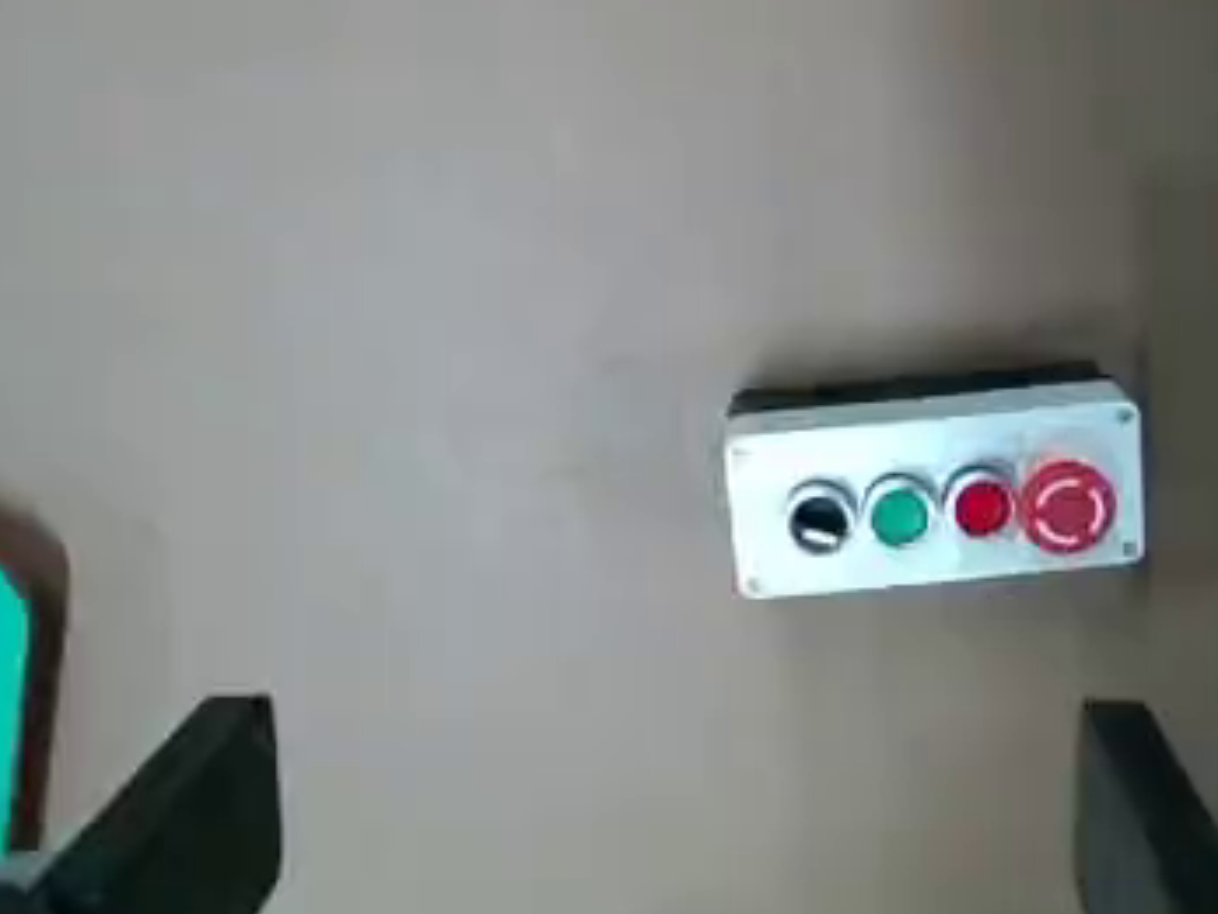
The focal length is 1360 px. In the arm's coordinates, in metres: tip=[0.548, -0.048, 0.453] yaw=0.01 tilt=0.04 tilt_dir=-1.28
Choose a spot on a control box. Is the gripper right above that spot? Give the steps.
Control box: pixel (981, 474)
Spot straight below the gripper: (745, 228)
Offset right in the image ≈ 0.095 m
Offset up in the image ≈ -0.091 m
Image right, in the arm's axes = (cos(yaw), sin(yaw)) = (cos(0.01), sin(0.01)) = (1.000, 0.010)
Image up, in the arm's axes = (-sin(yaw), cos(yaw)) = (-0.010, 1.000)
Move = offset right * image right + offset up * image up = 0.095 * (1.000, 0.010) + (-0.091) * (-0.010, 1.000) = (0.096, -0.090) m
Goal = tip + move = (0.548, -0.048) + (0.096, -0.090) = (0.644, -0.138) m
Distance to move = sqrt(0.096^2 + (-0.090)^2) = 0.132 m
Lined up (within 0.02 m)? 0.132 >= 0.02, so no
